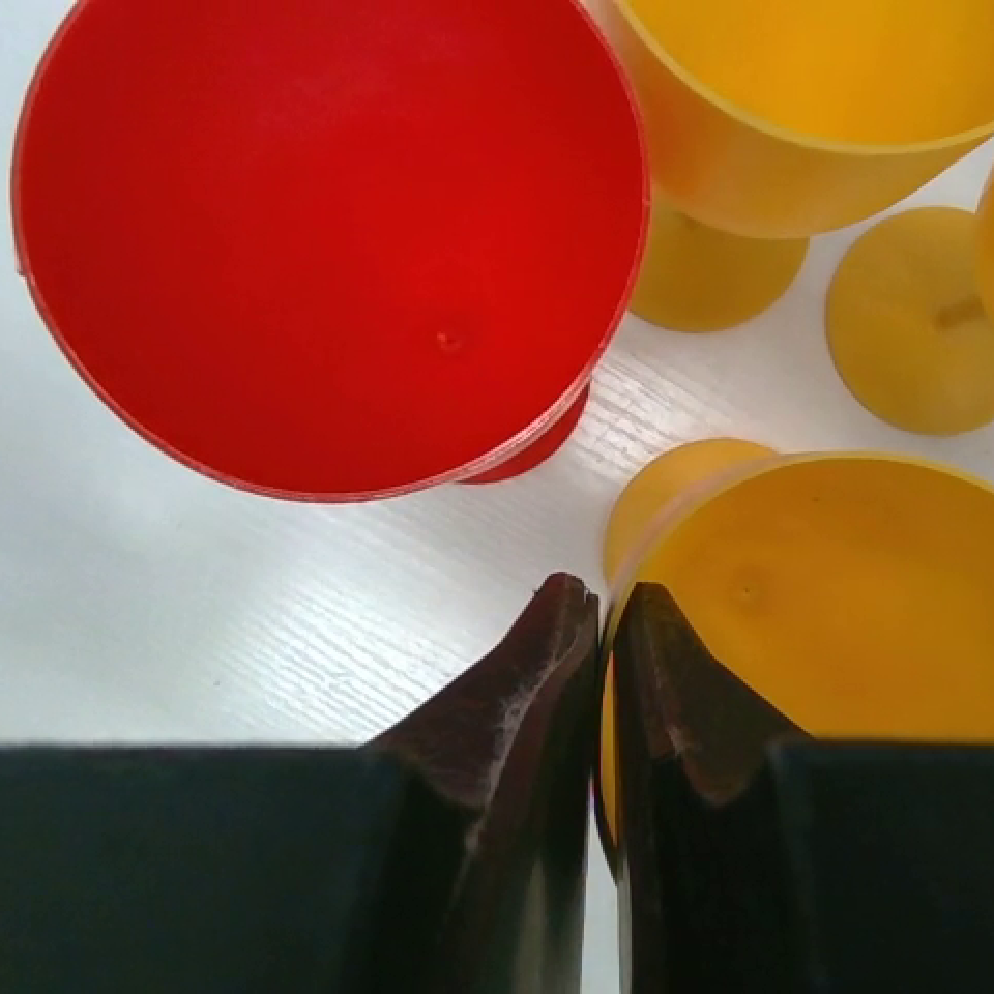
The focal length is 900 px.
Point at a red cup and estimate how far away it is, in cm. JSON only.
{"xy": [332, 191], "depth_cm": 15.9}
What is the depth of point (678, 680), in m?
0.099
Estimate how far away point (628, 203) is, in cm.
12.5
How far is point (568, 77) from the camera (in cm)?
12.9
